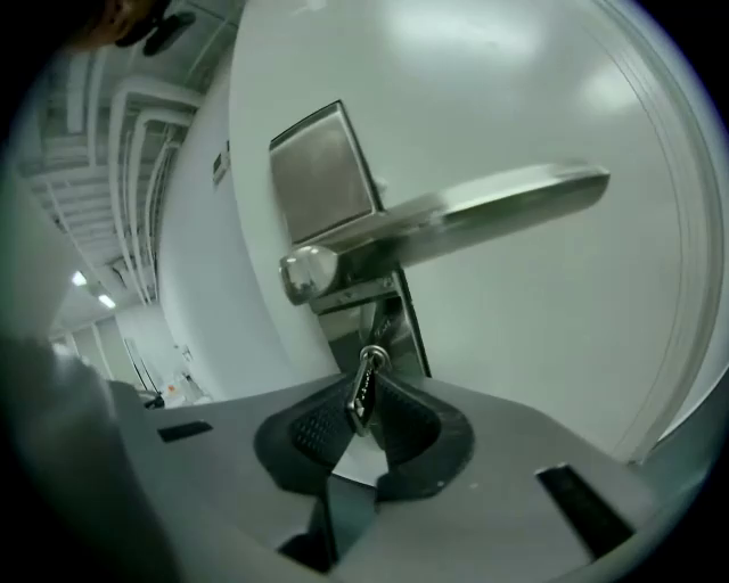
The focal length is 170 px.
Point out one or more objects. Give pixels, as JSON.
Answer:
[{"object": "lock", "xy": [382, 329]}]

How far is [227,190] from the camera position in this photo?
1.311ft

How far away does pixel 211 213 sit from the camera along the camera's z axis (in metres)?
0.450
